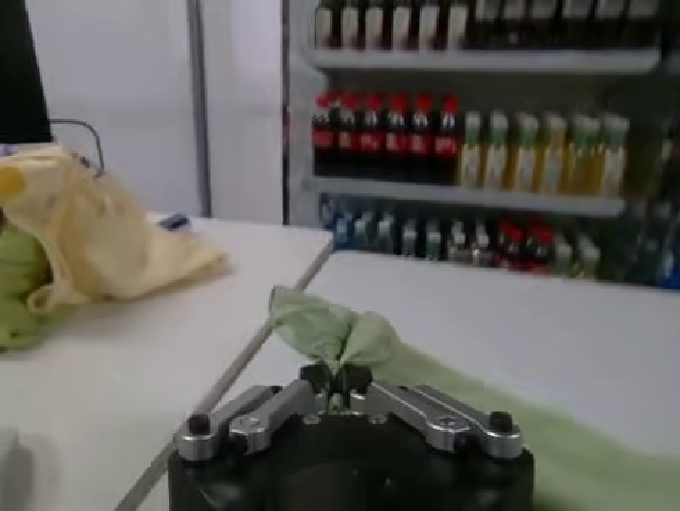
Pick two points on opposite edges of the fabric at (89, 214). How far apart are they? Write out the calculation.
True size ≈ 15.3 cm
Endpoints: (70, 153), (117, 297)
Apparent size = √((117 - 70)² + (297 - 153)²) = 151 px
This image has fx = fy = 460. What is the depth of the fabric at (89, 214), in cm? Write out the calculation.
Distance from the camera = focal length × true size / apparent size = 460 × 15.3 / 151 = 46.6 cm
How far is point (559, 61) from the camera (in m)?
1.140
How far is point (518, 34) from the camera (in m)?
1.183
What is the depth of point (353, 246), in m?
1.452
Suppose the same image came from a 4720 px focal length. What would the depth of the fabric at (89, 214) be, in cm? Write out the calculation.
Distance from the camera = focal length × true size / apparent size = 4720 × 15.3 / 151 = 478.3 cm
